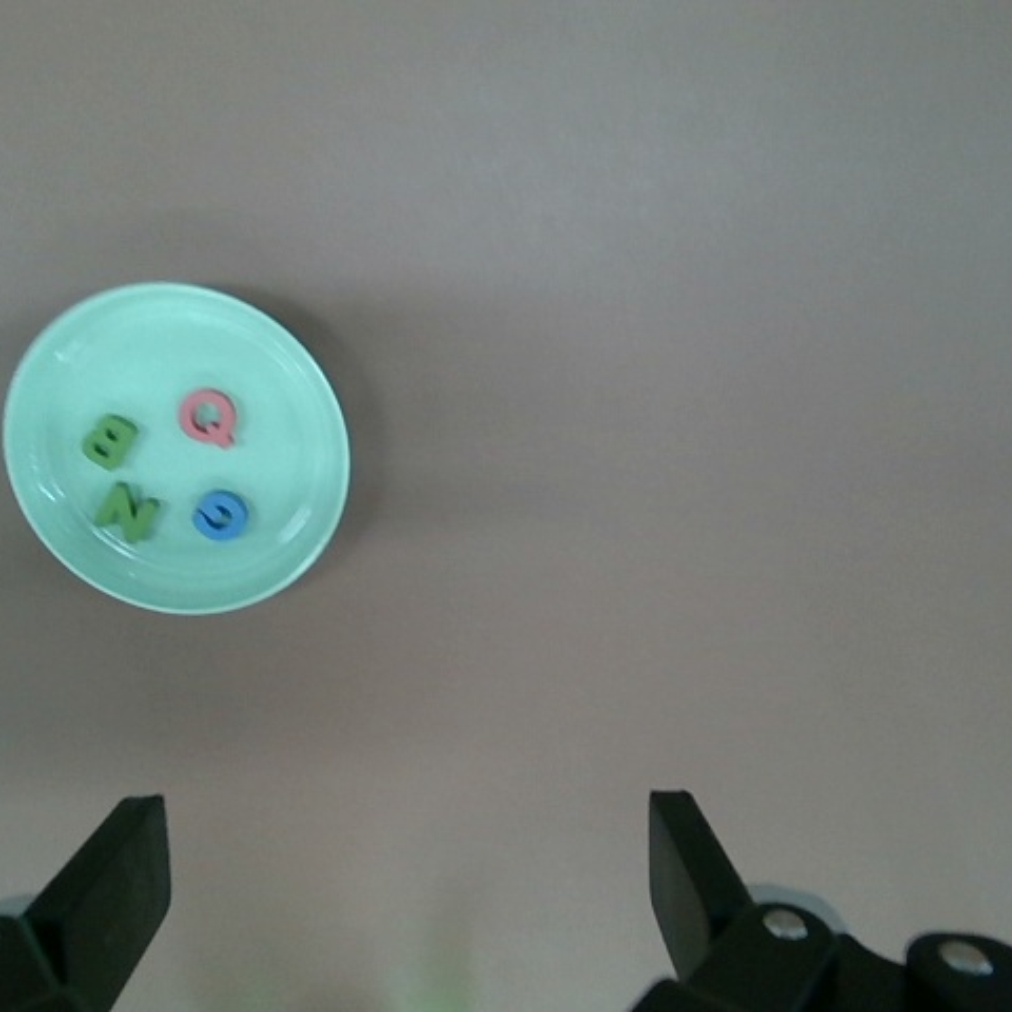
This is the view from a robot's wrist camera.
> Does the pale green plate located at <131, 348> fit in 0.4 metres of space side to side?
yes
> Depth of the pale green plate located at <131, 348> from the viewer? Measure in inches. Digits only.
18.8
